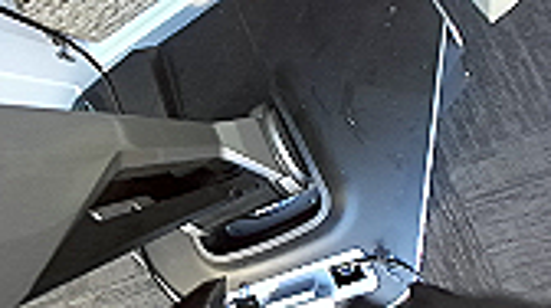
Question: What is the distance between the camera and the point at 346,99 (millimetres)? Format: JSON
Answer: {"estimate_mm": 396}

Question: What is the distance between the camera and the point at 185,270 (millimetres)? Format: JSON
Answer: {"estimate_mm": 476}

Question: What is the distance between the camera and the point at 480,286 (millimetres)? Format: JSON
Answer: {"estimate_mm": 614}

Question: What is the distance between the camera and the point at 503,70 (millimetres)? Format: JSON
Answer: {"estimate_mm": 580}

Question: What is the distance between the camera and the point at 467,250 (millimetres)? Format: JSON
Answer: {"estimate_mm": 619}

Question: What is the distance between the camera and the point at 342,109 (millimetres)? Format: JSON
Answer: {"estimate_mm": 397}

